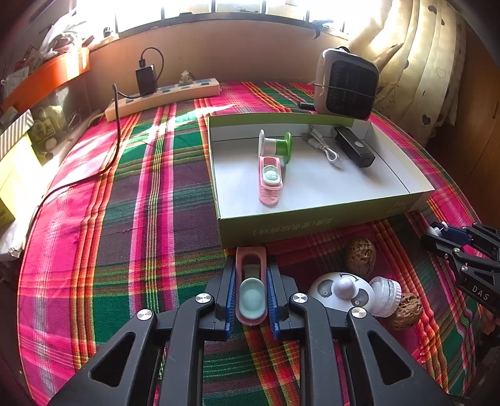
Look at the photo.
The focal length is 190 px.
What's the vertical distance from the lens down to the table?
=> Approx. 0.125 m.
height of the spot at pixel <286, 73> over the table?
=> Approx. 0.023 m.
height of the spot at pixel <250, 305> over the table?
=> Approx. 0.017 m.
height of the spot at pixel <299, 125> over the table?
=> Approx. 0.021 m.
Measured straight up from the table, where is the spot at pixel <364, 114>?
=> Approx. 0.031 m.
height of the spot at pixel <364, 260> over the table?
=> Approx. 0.021 m.
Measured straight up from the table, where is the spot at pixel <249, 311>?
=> Approx. 0.017 m.
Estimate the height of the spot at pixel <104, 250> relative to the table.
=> Approx. 0.000 m.
